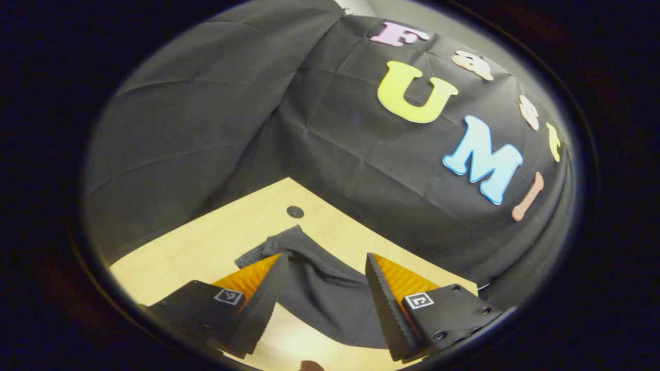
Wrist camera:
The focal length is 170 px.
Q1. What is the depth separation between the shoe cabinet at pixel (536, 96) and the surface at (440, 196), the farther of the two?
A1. Not visible.

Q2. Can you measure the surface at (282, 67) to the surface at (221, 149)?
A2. 71.4 cm.

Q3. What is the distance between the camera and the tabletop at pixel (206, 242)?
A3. 27.6 cm.

